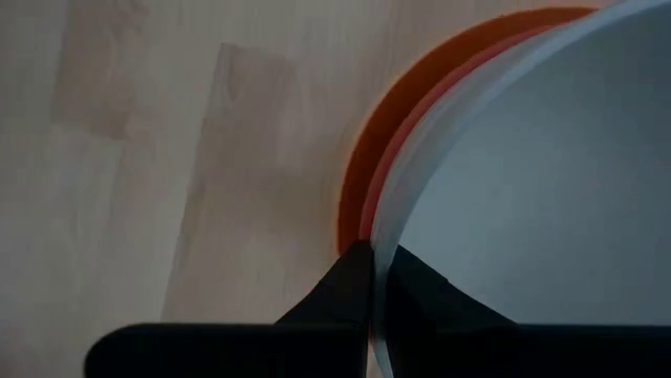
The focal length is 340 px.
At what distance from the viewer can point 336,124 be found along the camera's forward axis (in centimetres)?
18.5

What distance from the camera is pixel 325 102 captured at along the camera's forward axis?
7.23 inches

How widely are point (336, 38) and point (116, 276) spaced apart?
0.181 meters

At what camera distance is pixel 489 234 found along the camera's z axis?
0.414 feet

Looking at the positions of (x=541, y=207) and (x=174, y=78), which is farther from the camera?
(x=174, y=78)

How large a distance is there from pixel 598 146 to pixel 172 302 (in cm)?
21.7

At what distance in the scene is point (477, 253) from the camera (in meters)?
0.126

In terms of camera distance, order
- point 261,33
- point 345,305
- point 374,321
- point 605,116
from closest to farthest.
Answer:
1. point 345,305
2. point 374,321
3. point 605,116
4. point 261,33

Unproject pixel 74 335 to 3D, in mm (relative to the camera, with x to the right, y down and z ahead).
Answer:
(-155, 85, 199)

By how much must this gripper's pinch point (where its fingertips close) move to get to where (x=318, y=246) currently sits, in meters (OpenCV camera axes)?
(-0.022, 0.013, 0.082)

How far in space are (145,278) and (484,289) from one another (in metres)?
0.179

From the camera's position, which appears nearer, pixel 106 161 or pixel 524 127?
pixel 524 127

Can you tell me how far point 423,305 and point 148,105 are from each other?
183 millimetres

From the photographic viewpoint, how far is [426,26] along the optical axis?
179 mm

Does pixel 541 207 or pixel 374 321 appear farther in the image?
pixel 541 207

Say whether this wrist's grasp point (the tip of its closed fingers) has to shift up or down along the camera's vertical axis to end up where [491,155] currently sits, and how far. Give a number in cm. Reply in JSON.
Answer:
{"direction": "up", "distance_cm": 3.0}

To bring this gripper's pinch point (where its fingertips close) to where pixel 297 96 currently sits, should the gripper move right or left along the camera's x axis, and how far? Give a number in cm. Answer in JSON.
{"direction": "left", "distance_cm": 3.3}

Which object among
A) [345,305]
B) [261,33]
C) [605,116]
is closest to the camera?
[345,305]

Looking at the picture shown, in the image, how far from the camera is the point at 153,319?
7.76 inches

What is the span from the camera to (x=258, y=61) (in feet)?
0.598

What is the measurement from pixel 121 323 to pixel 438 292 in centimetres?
20.4

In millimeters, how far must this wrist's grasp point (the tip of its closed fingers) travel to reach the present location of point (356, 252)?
19

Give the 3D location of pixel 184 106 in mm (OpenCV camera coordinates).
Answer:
(-84, -45, 185)

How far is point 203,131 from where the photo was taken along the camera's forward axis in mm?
186

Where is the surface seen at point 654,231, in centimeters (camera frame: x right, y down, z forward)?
(11.6, 1.5, 12.5)

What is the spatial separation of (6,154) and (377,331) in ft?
0.742

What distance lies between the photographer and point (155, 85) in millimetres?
184
